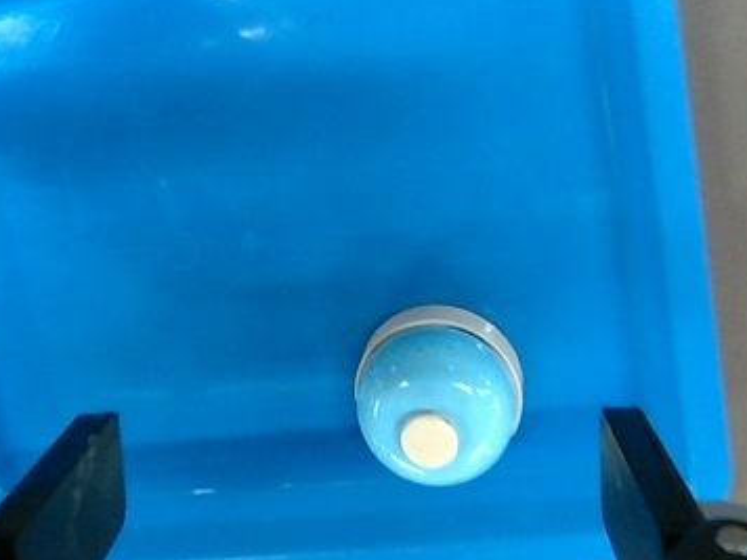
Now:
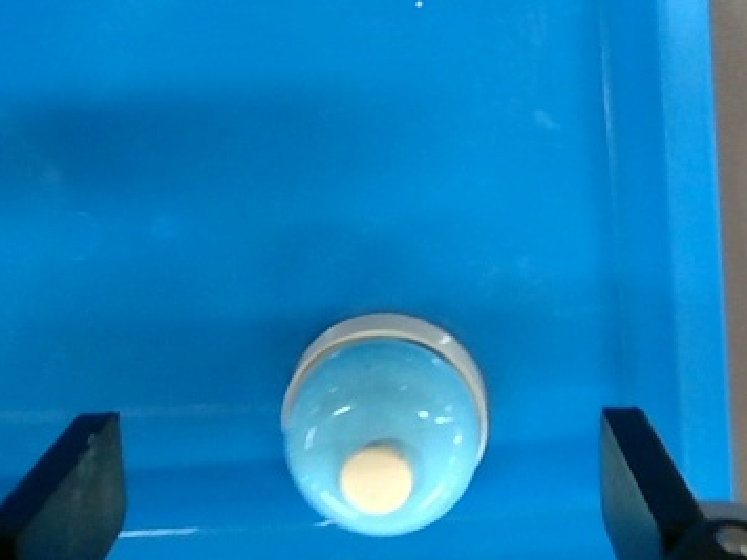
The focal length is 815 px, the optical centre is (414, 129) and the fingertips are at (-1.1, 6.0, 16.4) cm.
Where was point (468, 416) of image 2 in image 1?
[505, 388]
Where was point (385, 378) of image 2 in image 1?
[434, 359]
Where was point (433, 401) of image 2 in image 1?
[474, 377]
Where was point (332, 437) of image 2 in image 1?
[393, 407]
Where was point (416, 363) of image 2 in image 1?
[460, 347]
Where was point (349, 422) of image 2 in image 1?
[406, 395]
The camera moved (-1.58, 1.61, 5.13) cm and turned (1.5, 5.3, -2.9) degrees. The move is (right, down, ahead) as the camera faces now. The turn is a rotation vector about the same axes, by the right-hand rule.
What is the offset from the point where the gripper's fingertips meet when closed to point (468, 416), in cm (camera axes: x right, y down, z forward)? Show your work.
In image 1: (505, 388)
Lens distortion: small
With the camera's turn undone = (505, 388) rotated by (-1.5, -5.3, 2.9) degrees = (416, 413)
Disparity in x = 416 - 468 = -52 px
Pixels from centre = 416 - 414 = 2 px
Depth = (focal length · move right - pixels from centre · move ahead) / disparity = (815 · (-1.58) - 2 · 5.13) / (-52) = (-1287.7 - 10.26) / (-52) = -1297.96 / (-52) = 25.0 cm
Right of the camera = (x - centre x) · depth / focal length = (468 - 414) · 25.0 / 815 = 1.7 cm
Down from the camera = (y - centre y) · depth / focal length = (416 - 129) · 25.0 / 815 = 8.8 cm
From the fingertips = (right, down, depth) - fingertips = (1.7, 8.8, 25.0) - (-1.1, 6.0, 16.4) = (2.8, 2.8, 8.6) cm
Is that point where the fingertips would close? no
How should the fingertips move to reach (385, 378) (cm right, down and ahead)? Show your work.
In image 1: (434, 359)
Lens distortion: small
With the camera's turn undone = (434, 359) rotated by (-1.5, -5.3, 2.9) degrees = (346, 382)
Disparity in x = 346 - 385 = -39 px
Pixels from centre = 346 - 414 = -68 px
Depth = (focal length · move right - pixels from centre · move ahead) / disparity = (815 · (-1.58) - (-68) · 5.13) / (-39) = (-1287.7 - (-348.84)) / (-39) = -938.86 / (-39) = 24.1 cm
Right of the camera = (x - centre x) · depth / focal length = (385 - 414) · 24.1 / 815 = -0.9 cm
Down from the camera = (y - centre y) · depth / focal length = (378 - 129) · 24.1 / 815 = 7.4 cm
From the fingertips = (right, down, depth) - fingertips = (-0.9, 7.4, 24.1) - (-1.1, 6.0, 16.4) = (0.2, 1.4, 7.7) cm
Is that point where the fingertips would close? no
